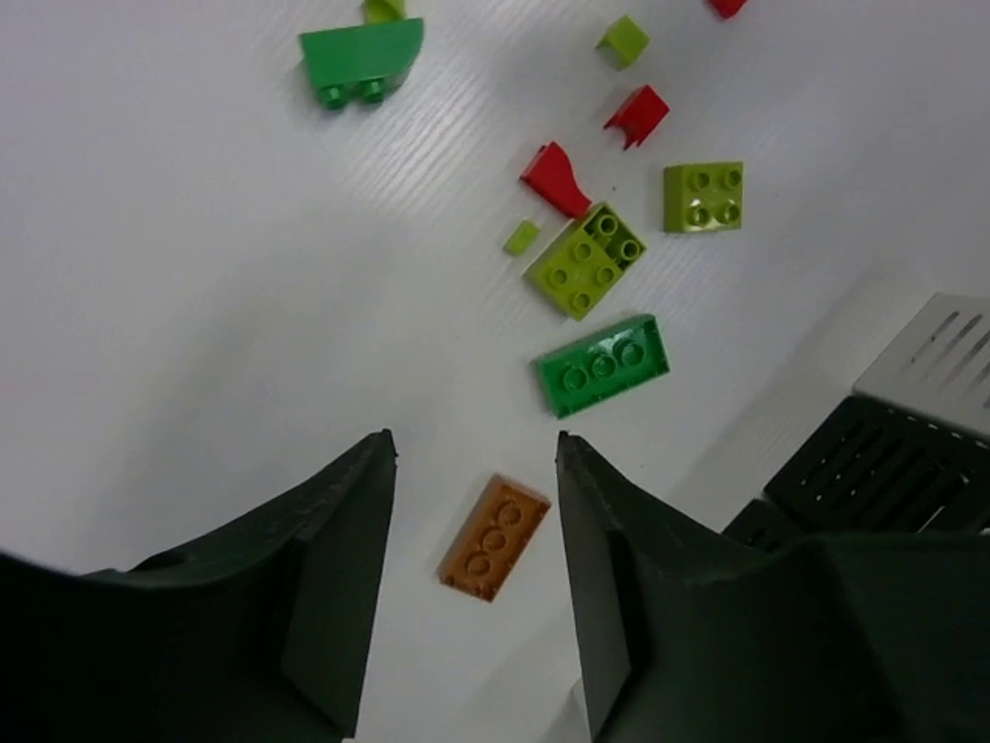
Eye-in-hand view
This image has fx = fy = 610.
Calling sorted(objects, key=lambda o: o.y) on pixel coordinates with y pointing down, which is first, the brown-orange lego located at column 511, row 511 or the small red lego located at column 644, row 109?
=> The small red lego.
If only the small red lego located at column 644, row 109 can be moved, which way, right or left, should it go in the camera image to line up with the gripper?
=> Left.
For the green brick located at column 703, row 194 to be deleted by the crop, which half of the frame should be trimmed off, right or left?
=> Right.
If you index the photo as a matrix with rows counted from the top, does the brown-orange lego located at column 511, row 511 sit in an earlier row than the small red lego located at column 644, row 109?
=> No.
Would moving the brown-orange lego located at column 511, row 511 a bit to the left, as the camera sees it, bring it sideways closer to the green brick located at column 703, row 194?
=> No.
